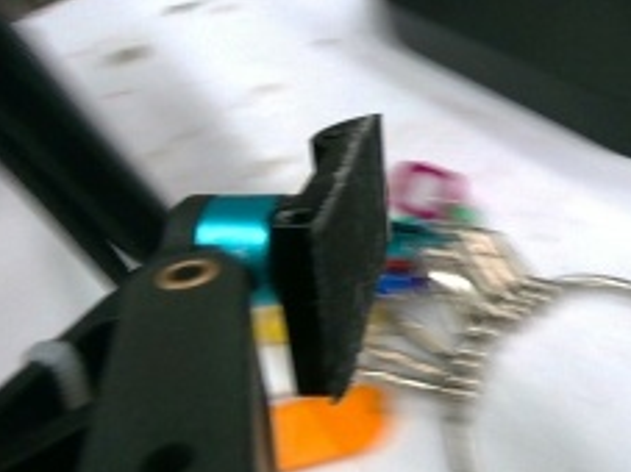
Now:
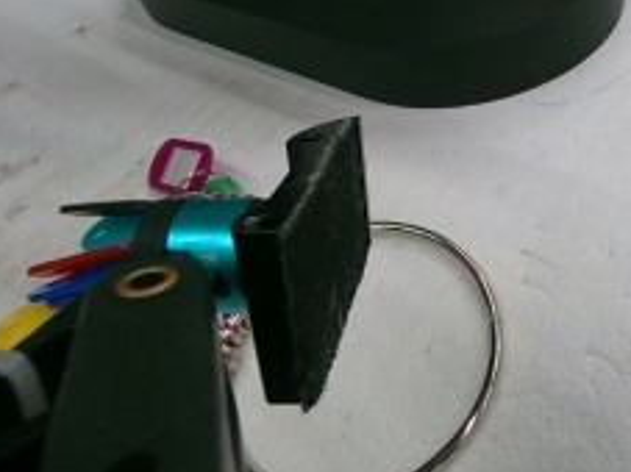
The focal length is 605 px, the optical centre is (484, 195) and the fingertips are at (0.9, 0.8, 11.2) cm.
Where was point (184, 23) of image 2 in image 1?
[423, 44]
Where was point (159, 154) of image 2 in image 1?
[400, 174]
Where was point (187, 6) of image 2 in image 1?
[424, 28]
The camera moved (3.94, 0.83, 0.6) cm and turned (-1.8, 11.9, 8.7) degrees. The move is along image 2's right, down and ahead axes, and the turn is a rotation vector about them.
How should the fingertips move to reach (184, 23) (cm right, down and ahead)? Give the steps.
Match in image 1: (423, 44)
Lens distortion: small
With the camera's turn undone = (423, 44) rotated by (1.8, -11.9, -8.7) degrees = (265, 37)
Parallax in x = 265 − 184 = 81 px
Pixels from centre = 265 − 484 = -219 px
Depth = (focal length × move right − pixels from centre × move ahead) / parallax = (605 × 3.94 − (-219) × 0.6) / 81 = (2383.7 − (-131.4)) / 81 = 2515.1 / 81 = 31.1 cm
Right of the camera ≈ -15.6 cm
Down from the camera ≈ -8.9 cm
Offset = (right, down, depth) − fingertips = (-15.6, -8.9, 31.1) − (0.9, 0.8, 11.2) = (-16.5, -9.7, 19.9) cm
Between the fingers? no
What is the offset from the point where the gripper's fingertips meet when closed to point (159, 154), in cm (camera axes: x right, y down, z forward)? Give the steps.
Match in image 1: (400, 174)
Lens distortion: small
With the camera's turn undone = (400, 174) rotated by (1.8, -11.9, -8.7) degrees = (263, 177)
Parallax in x = 263 − 159 = 104 px
Pixels from centre = 263 − 484 = -221 px
Depth = (focal length × move right − pixels from centre × move ahead) / parallax = (605 × 3.94 − (-221) × 0.6) / 104 = (2383.7 − (-132.6)) / 104 = 2516.3 / 104 = 24.2 cm
Right of the camera = (x − centre x) × depth / focal length = (159 − 484) × 24.2 / 605 = -13.0 cm
Down from the camera = (y − centre y) × depth / focal length = (154 − 195) × 24.2 / 605 = -1.6 cm
Offset = (right, down, depth) − fingertips = (-13.0, -1.6, 24.2) − (0.9, 0.8, 11.2) = (-13.9, -2.4, 13.0) cm
Between the fingers? no
